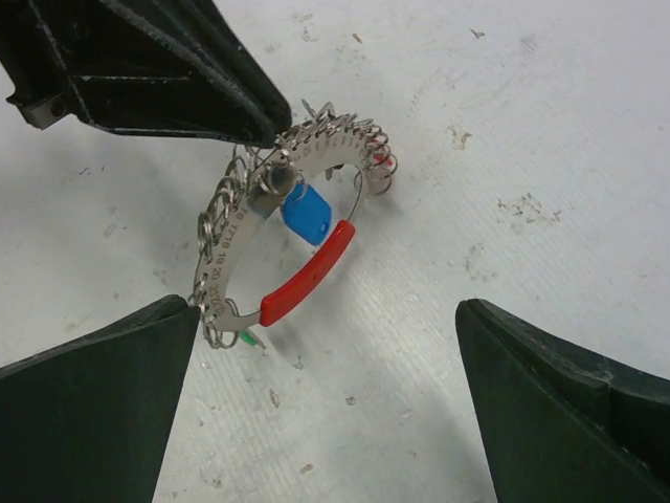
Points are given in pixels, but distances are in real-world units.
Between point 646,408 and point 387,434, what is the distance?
8.02 inches

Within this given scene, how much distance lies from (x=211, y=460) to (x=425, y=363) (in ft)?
0.439

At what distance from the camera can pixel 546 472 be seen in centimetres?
8.9

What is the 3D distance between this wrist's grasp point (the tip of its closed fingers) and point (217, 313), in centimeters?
6.9

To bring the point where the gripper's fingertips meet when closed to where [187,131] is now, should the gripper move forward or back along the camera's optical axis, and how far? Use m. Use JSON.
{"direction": "forward", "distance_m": 0.030}

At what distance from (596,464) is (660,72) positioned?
337 mm

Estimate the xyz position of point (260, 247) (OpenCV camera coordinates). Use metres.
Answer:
(-0.050, -0.002, 0.304)

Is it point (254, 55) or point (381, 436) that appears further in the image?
point (254, 55)

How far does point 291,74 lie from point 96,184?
0.172 m

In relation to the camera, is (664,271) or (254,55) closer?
(664,271)

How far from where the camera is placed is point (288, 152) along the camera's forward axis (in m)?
0.182

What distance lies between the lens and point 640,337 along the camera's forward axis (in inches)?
9.77

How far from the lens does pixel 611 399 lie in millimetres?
69

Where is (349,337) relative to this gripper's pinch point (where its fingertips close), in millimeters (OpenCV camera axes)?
(12, 34, 123)

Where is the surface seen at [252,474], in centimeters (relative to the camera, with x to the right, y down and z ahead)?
(-4.6, 12.4, 25.2)

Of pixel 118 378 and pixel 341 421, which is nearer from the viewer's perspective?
pixel 118 378

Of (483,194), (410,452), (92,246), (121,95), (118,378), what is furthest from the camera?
(92,246)

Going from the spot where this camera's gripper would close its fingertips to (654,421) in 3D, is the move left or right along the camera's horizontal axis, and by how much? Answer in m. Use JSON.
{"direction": "right", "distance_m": 0.046}

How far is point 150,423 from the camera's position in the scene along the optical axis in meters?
0.116

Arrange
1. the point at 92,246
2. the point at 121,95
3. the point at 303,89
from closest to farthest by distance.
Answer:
the point at 121,95 → the point at 92,246 → the point at 303,89

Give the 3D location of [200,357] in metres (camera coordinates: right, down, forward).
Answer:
(-0.083, 0.066, 0.281)

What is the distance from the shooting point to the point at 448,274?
0.278 meters

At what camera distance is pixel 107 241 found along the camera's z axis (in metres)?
0.324

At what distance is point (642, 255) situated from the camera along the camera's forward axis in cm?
26.5

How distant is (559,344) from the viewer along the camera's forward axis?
0.100m

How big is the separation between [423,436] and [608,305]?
12.9 cm

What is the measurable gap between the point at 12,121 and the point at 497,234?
1.333ft
